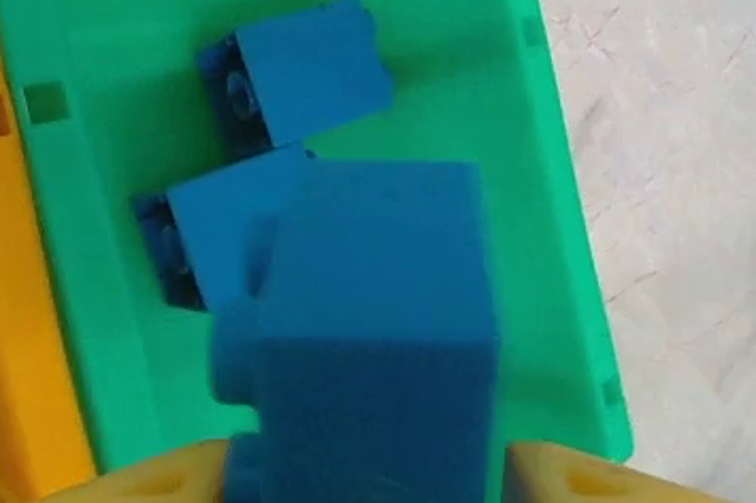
In the real world, how long is the blue lego at [292, 75]?
[1] 21 mm [2] 10 mm [3] 5 mm [4] 46 mm
Answer: [4] 46 mm
What's the minimum gripper opening that fits around the blue lego at [292, 75]? Use mm.
Answer: 31 mm
